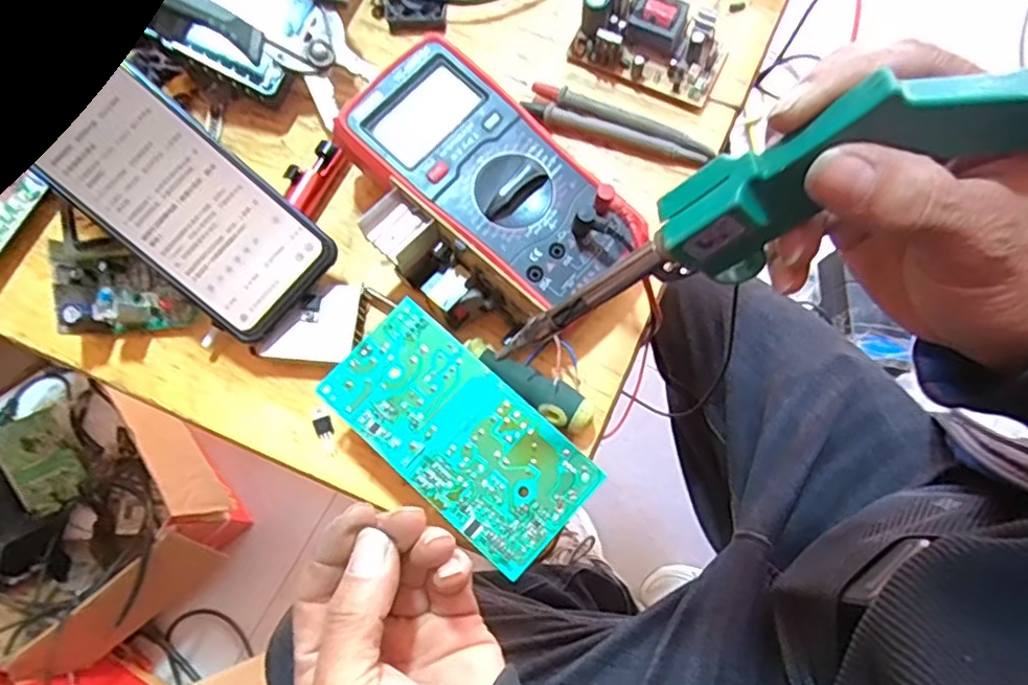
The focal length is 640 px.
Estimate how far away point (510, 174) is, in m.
0.355
